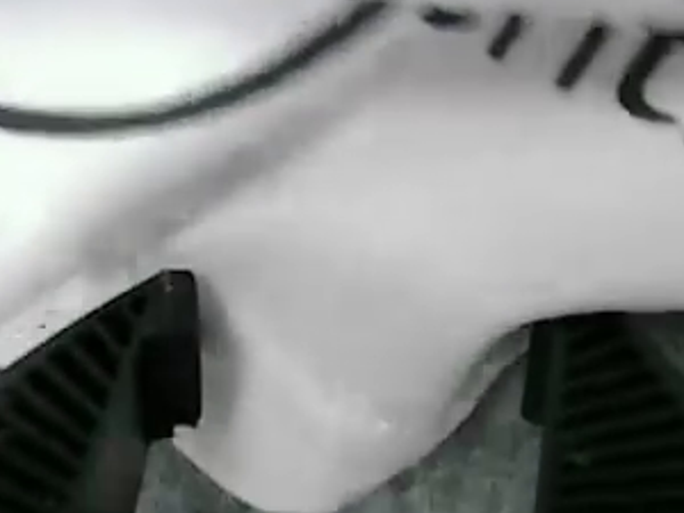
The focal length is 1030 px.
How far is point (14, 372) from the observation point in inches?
4.26

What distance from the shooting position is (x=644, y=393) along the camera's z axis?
0.111 m

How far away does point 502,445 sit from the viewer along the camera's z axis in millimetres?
136

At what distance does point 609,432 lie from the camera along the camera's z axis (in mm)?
105

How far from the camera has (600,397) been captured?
4.32 inches

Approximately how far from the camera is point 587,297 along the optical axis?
0.124 metres

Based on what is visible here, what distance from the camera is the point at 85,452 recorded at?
0.100m

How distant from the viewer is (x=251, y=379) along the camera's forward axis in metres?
0.129

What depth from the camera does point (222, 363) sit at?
129mm
